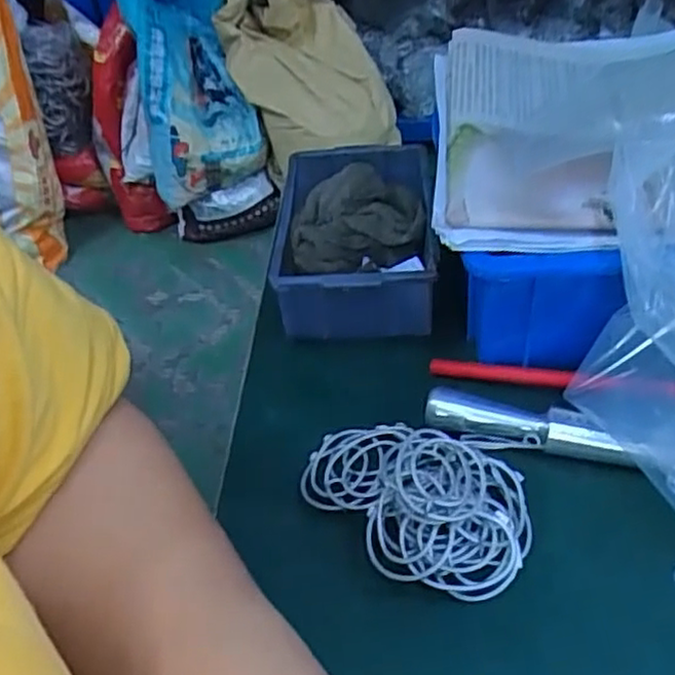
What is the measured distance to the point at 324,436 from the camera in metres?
0.364

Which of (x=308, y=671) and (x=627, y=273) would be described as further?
(x=627, y=273)

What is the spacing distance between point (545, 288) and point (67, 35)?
198.5cm

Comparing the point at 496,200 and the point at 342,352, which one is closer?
the point at 496,200

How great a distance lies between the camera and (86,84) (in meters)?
1.970

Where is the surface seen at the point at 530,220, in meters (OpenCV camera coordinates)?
(0.094, -0.057, 0.340)

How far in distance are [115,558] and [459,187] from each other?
228 millimetres

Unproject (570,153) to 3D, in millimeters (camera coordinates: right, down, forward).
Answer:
(115, -91, 343)

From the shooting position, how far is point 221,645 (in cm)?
21.4

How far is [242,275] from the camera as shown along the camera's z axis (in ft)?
5.364

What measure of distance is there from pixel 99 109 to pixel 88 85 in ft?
0.225

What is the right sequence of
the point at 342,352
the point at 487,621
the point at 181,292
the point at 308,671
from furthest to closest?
the point at 181,292, the point at 342,352, the point at 487,621, the point at 308,671

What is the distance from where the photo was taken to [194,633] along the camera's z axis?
218mm

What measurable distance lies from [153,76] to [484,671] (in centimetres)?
164.6

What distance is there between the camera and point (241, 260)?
167.1 centimetres

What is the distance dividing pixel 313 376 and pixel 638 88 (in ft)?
0.778

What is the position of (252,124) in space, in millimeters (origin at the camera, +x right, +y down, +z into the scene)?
(-207, -516, 1687)

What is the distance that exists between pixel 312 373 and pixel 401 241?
0.097m

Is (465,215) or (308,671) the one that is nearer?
(308,671)

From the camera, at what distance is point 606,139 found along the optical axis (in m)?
0.333

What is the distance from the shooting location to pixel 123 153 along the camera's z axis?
1.853m

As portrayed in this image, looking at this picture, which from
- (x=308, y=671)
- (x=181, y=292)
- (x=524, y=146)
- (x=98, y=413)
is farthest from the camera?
(x=181, y=292)

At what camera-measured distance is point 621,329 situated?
0.331 metres
